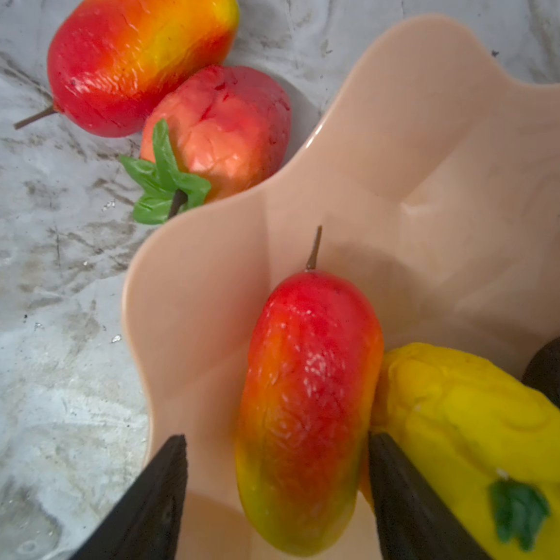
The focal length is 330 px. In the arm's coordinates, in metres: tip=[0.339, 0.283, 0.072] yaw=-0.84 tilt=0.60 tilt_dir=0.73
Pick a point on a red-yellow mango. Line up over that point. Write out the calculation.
Red-yellow mango: pixel (307, 406)
Going straight down, the gripper lands at: (282, 453)
Error right in the picture ≈ 0.006 m
Error up in the picture ≈ 0.015 m
Picture right, in the arm's axes = (cos(yaw), sin(yaw)) = (cos(-0.84), sin(-0.84)) = (0.667, -0.745)
Picture up, in the arm's axes = (-sin(yaw), cos(yaw)) = (0.745, 0.667)
Move = error right × picture right + error up × picture up = 0.006 × (0.667, -0.745) + 0.015 × (0.745, 0.667) = (0.015, 0.006) m
Target = tip + move = (0.339, 0.283) + (0.015, 0.006) = (0.354, 0.289) m
Distance to move = √(0.015² + 0.006²) = 0.016 m
Lined up before moving (within 0.02 m)? 0.016 < 0.02, so yes
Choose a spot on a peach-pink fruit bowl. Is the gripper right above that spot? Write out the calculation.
Peach-pink fruit bowl: pixel (451, 152)
Going straight down, the gripper lands at: (282, 453)
Error right in the picture ≈ 0.060 m
Error up in the picture ≈ 0.093 m
Picture right, in the arm's axes = (cos(yaw), sin(yaw)) = (cos(-0.84), sin(-0.84)) = (0.667, -0.745)
Picture up, in the arm's axes = (-sin(yaw), cos(yaw)) = (0.745, 0.667)
Move = error right × picture right + error up × picture up = 0.060 × (0.667, -0.745) + 0.093 × (0.745, 0.667) = (0.109, 0.017) m
Target = tip + move = (0.339, 0.283) + (0.109, 0.017) = (0.448, 0.300) m
Distance to move = √(0.109² + 0.017²) = 0.110 m
Lined up (within 0.02 m)? 0.110 ≥ 0.02, so no
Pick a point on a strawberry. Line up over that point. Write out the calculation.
Strawberry: pixel (225, 128)
Going straight down, the gripper lands at: (282, 453)
Error right in the picture ≈ -0.021 m
Error up in the picture ≈ 0.097 m
Picture right, in the arm's axes = (cos(yaw), sin(yaw)) = (cos(-0.84), sin(-0.84)) = (0.667, -0.745)
Picture up, in the arm's axes = (-sin(yaw), cos(yaw)) = (0.745, 0.667)
Move = error right × picture right + error up × picture up = -0.021 × (0.667, -0.745) + 0.097 × (0.745, 0.667) = (0.058, 0.080) m
Target = tip + move = (0.339, 0.283) + (0.058, 0.080) = (0.397, 0.363) m
Distance to move = √(0.058² + 0.080²) = 0.099 m
Lined up before moving (within 0.02 m)? 0.099 ≥ 0.02, so no
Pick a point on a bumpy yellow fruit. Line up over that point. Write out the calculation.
Bumpy yellow fruit: pixel (476, 430)
Going straight down, the gripper lands at: (282, 453)
Error right in the picture ≈ 0.051 m
Error up in the picture ≈ 0.009 m
Picture right, in the arm's axes = (cos(yaw), sin(yaw)) = (cos(-0.84), sin(-0.84)) = (0.667, -0.745)
Picture up, in the arm's axes = (-sin(yaw), cos(yaw)) = (0.745, 0.667)
Move = error right × picture right + error up × picture up = 0.051 × (0.667, -0.745) + 0.009 × (0.745, 0.667) = (0.041, -0.032) m
Target = tip + move = (0.339, 0.283) + (0.041, -0.032) = (0.380, 0.251) m
Distance to move = √(0.041² + (-0.032)²) = 0.052 m
Lined up before moving (within 0.02 m)? 0.052 ≥ 0.02, so no
